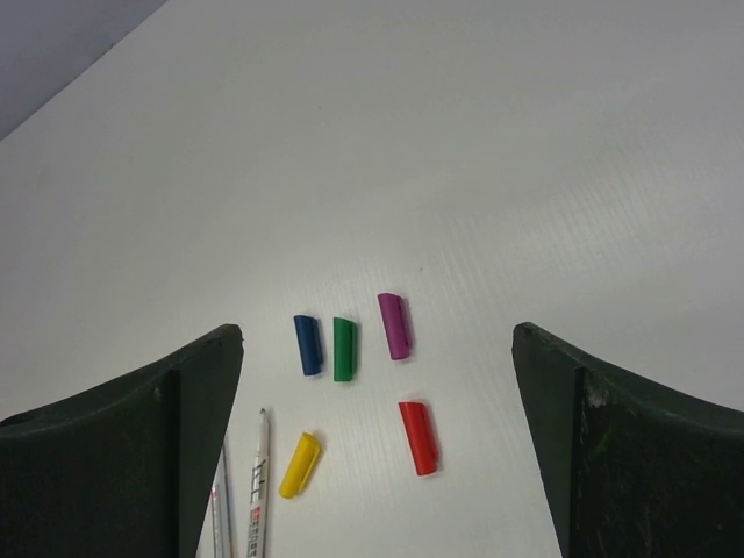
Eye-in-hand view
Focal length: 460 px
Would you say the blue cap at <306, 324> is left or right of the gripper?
left
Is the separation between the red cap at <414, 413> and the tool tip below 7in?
yes
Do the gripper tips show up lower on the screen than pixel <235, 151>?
yes
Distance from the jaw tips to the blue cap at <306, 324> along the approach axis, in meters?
0.092m
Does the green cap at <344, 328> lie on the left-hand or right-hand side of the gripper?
left
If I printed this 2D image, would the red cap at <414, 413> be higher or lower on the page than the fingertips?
lower
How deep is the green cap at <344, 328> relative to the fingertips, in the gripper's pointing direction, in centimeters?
8.1cm
